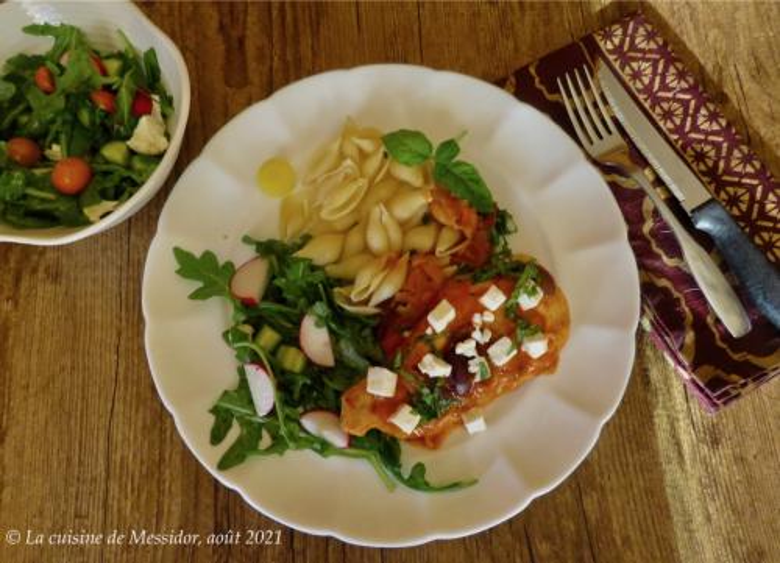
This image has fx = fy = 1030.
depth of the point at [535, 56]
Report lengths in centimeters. 63.9 centimeters
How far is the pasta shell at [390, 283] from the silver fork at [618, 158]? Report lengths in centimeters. 15.3 centimeters
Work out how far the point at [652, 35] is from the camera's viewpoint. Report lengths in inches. 24.7 inches
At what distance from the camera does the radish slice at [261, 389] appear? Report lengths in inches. 21.6 inches
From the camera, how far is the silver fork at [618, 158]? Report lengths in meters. 0.596 meters
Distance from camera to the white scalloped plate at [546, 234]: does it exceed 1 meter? No
